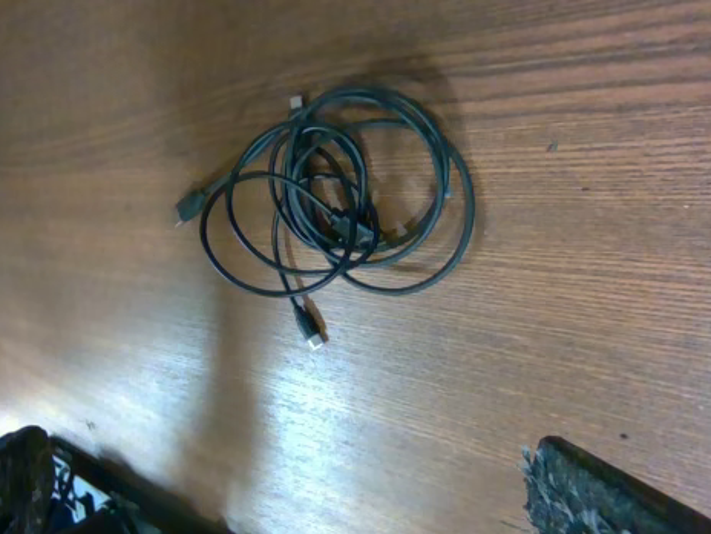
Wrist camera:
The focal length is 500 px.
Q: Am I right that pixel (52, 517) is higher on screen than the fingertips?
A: no
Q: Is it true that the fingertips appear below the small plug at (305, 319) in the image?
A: yes
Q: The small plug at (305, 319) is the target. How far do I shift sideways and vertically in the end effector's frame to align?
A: 0.5 cm to the right; 8.6 cm down
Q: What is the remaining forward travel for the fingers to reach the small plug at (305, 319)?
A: about 20.4 cm
